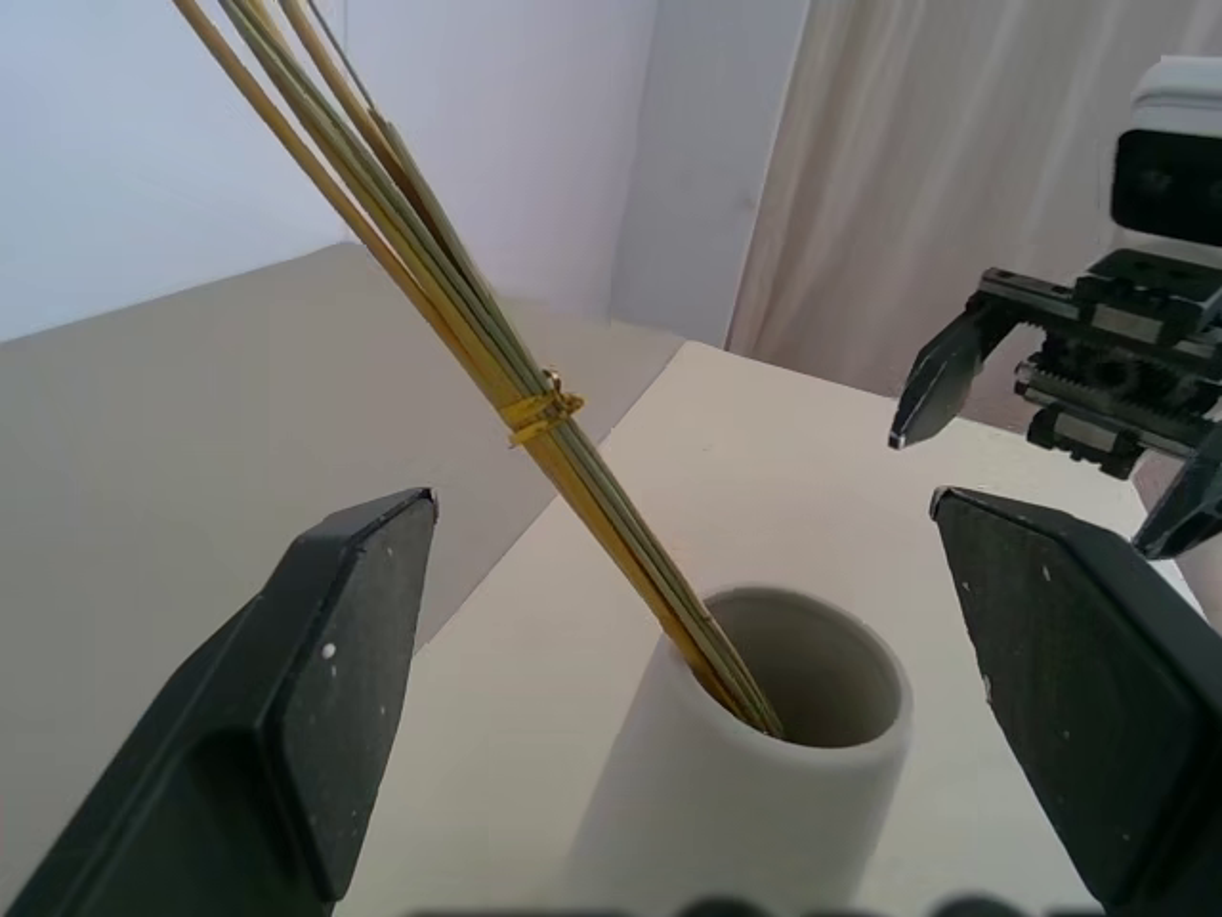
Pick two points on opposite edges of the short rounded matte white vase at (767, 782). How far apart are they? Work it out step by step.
Physical span: about 6.2 cm
Opposite edges: (622, 725), (881, 828)
Apparent span = sqrt((881 - 622)^2 + (828 - 725)^2) = 279 px
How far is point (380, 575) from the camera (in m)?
0.08
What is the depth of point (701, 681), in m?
0.16
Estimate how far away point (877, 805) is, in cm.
16.3
